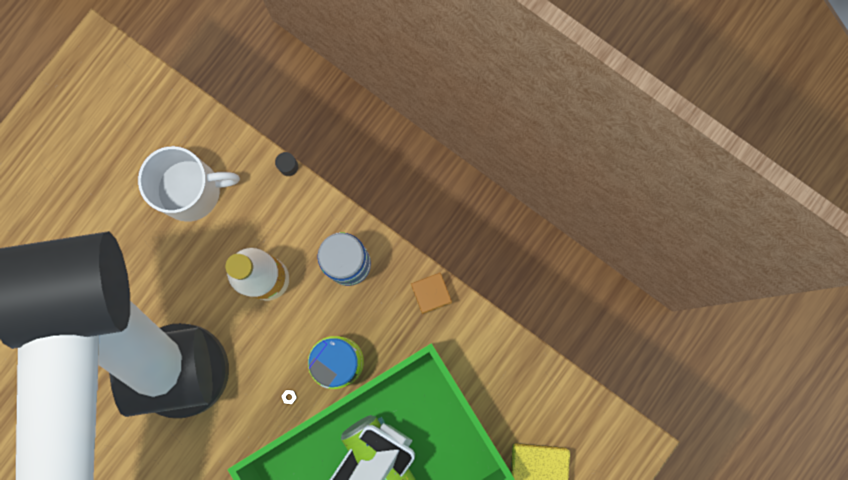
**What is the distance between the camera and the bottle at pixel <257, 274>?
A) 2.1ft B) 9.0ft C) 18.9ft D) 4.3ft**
D

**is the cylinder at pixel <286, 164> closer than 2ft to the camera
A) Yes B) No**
B

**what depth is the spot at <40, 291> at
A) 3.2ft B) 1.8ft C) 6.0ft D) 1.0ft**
A

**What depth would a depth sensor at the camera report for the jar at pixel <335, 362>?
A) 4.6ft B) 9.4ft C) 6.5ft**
A

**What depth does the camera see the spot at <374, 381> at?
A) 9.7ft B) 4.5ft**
B

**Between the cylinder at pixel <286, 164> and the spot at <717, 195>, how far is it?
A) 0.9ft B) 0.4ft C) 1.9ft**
C

